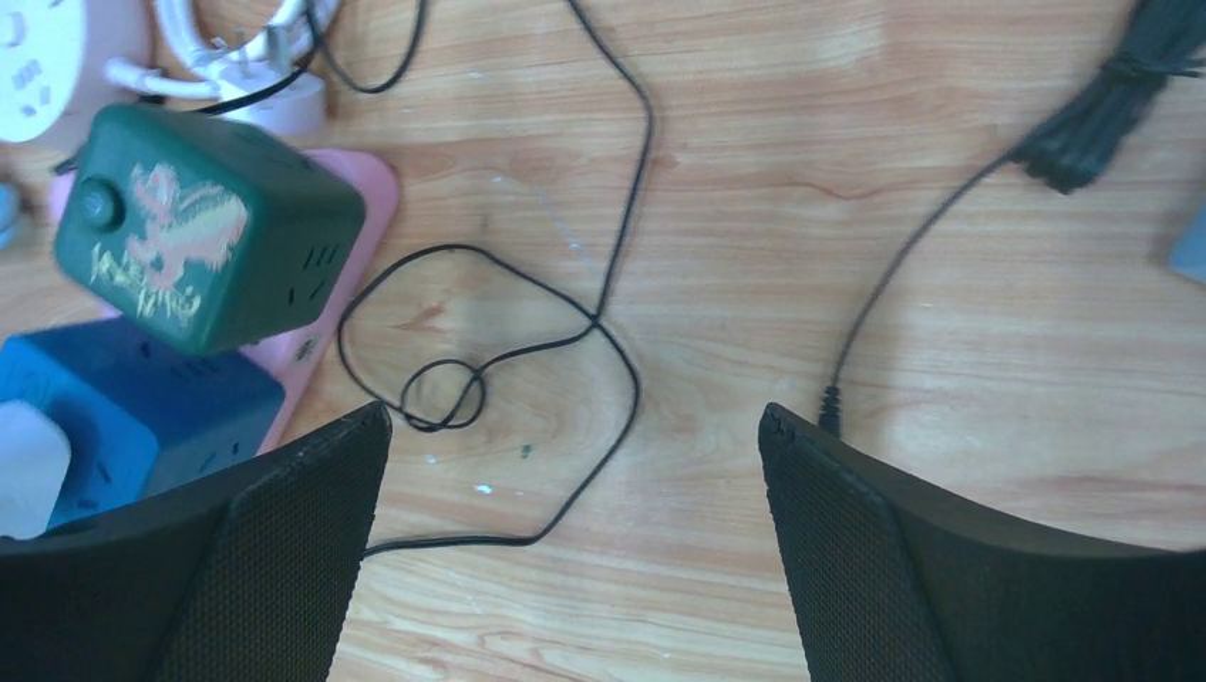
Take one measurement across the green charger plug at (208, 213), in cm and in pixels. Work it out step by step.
Actual span ≈ 6.8 cm
Opposite edges: (152, 332), (251, 125)
Span in the image = √((251 − 152)² + (332 − 125)²) = 229 px
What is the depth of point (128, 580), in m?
0.067
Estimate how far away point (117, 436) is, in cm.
18.2
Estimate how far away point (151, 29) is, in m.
0.283
